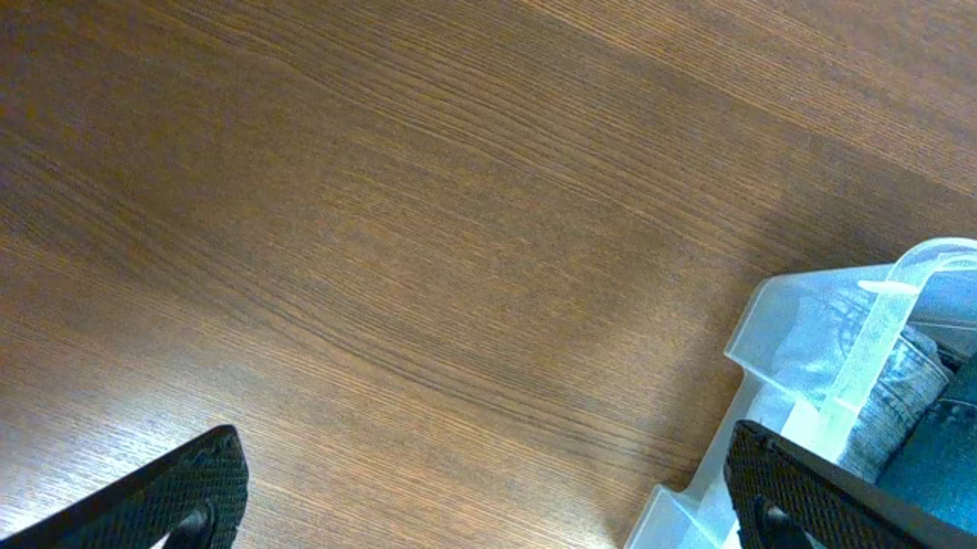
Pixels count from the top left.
Under 10 cm from my fingertips to the container at pixel 918,290? Answer in JSON. -> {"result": false}
